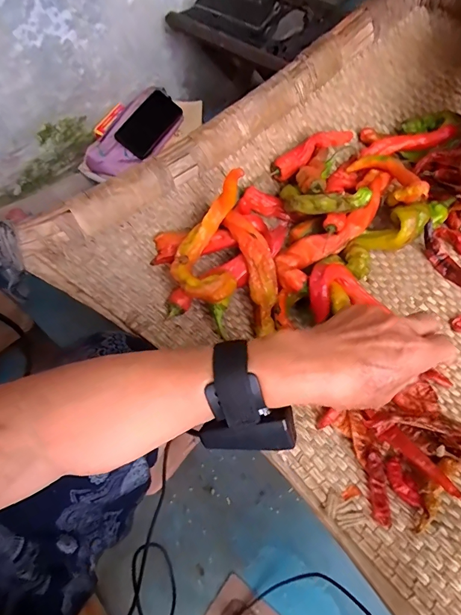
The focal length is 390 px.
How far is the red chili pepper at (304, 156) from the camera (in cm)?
46.5
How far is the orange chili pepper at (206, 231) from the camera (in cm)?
37.5
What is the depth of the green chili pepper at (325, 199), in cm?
41.6
